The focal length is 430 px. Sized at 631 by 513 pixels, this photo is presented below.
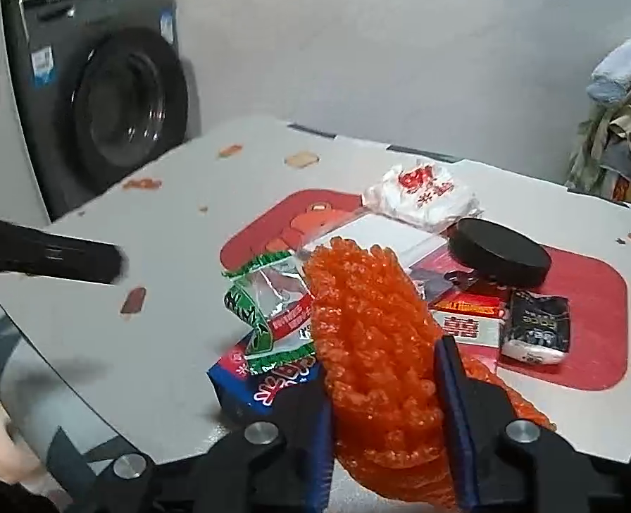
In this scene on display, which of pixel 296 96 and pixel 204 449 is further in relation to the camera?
pixel 296 96

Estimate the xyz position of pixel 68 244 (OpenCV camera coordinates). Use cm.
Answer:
(-11.6, -0.5, 17.9)

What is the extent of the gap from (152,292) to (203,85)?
1.158m

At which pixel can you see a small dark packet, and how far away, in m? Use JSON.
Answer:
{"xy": [537, 332], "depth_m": 0.278}

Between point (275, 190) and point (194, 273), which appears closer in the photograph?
point (194, 273)

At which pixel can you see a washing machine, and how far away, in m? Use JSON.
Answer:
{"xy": [107, 104], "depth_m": 1.127}

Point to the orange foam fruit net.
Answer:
(382, 356)

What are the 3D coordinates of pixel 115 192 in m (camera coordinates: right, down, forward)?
(-0.279, -0.084, 0.549)

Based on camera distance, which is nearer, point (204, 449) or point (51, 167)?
point (204, 449)

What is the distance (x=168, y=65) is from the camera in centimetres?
117.7

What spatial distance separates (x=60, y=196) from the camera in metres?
0.966

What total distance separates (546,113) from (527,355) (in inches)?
40.17

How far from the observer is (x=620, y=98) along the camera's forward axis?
30.24 inches

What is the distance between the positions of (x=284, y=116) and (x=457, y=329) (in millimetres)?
1159

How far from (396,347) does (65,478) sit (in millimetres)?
277

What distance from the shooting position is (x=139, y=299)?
1.223 feet

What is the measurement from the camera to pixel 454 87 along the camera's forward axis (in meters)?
1.097

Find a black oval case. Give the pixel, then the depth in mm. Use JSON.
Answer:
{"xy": [498, 255], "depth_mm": 322}

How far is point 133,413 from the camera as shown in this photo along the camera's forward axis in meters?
0.273

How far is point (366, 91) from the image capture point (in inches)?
46.89

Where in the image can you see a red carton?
(463, 325)

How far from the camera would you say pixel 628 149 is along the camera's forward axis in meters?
0.705
